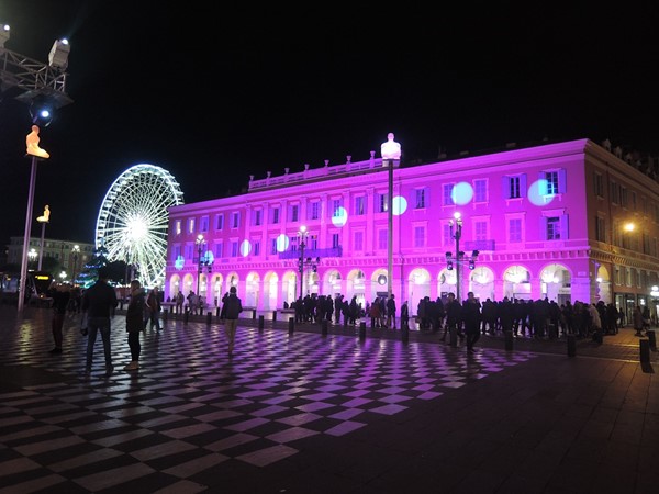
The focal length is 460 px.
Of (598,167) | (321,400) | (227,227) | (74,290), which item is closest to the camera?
(321,400)

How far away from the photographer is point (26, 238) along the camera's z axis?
24.7 m

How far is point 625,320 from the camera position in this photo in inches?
1373

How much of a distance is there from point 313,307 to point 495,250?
16135 mm

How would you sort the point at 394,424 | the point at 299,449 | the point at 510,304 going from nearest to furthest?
the point at 299,449 < the point at 394,424 < the point at 510,304

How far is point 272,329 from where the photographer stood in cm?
2303

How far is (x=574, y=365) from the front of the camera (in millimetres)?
12109

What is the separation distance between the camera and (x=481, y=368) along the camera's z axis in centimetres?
1123

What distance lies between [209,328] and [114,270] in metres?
50.2

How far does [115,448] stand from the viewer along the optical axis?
15.6 ft

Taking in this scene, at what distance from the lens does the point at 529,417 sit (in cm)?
638

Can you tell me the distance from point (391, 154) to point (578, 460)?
23.7 meters

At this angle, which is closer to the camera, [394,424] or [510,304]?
[394,424]

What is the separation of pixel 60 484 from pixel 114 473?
417 mm

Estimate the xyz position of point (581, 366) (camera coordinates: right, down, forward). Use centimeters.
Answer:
(649, 307, 1190)

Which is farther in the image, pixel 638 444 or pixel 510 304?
pixel 510 304

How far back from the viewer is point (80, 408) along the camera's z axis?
6359 millimetres

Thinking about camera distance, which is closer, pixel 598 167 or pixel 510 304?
pixel 510 304

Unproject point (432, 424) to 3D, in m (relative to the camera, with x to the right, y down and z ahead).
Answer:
(1.33, 2.29, 5.98)

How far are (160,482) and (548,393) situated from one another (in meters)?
6.78

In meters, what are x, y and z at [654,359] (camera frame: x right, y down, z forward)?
(9.55, 3.31, 13.60)

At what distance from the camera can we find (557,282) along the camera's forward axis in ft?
110

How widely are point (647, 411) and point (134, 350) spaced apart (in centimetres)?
937
